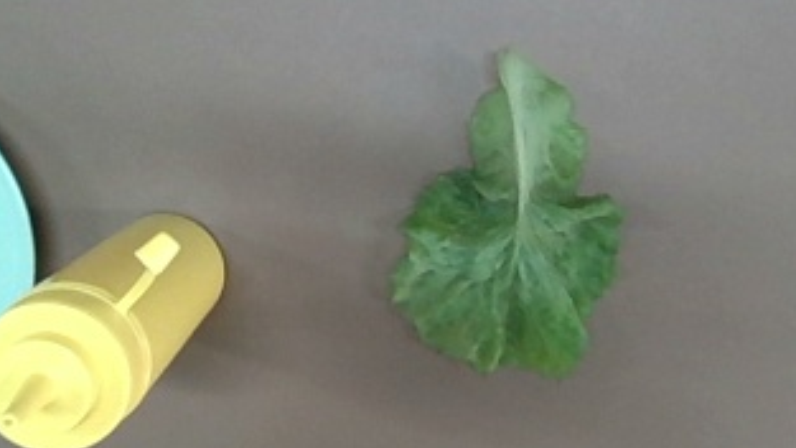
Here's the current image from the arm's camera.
If the green lettuce leaf is pushed straight away from the yellow squeeze bottle at column 77, row 352, which way does the green lettuce leaf slide in the image, right or left?
Answer:
Right.
Which vertical rule-of-thirds line is the yellow squeeze bottle at column 77, row 352 farther from: left or right?
Answer:
Right.
Calling sorted(objects, key=lambda o: o.y) on pixel coordinates with y pointing down, which is last, the yellow squeeze bottle at column 77, row 352 or the green lettuce leaf?
Answer:
The yellow squeeze bottle.
